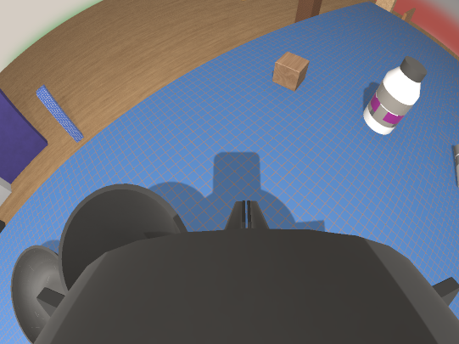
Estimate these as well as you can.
The bowl at (42, 278): left or right of the hand?
Answer:
left
Point (450, 146): left or right of the hand?
Answer:
right
The bottle at (394, 96): left or right of the hand?
Answer:
right
The cube at (290, 70): left or right of the hand?
Answer:
right
Point (320, 90): left or right of the hand?
Answer:
right
